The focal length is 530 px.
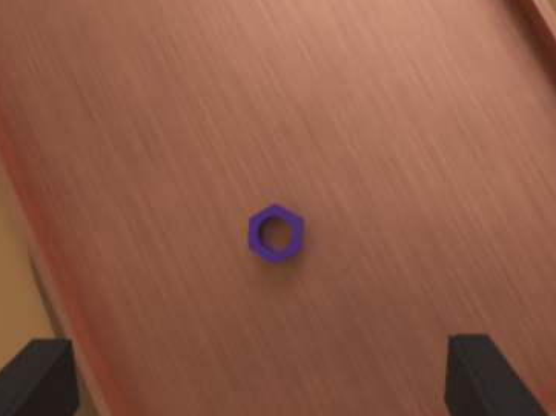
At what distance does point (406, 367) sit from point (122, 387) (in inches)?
4.28

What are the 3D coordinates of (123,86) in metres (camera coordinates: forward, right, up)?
(0.216, -0.062, 0.049)

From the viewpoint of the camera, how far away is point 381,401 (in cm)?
19.6

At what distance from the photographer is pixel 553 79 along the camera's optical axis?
0.619 ft

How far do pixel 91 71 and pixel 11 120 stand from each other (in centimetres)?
3.9

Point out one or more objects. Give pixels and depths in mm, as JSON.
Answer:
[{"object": "tray", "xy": [327, 112], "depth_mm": 202}, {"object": "nut", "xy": [258, 238], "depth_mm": 196}]

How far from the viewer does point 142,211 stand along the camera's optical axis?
8.39 inches

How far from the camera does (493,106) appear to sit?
19.2 cm

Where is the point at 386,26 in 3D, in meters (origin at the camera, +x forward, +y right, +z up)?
(0.199, 0.042, 0.070)

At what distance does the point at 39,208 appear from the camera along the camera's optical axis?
0.712ft

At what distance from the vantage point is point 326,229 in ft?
0.659

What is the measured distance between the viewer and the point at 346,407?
198mm

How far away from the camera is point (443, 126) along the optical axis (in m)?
0.195
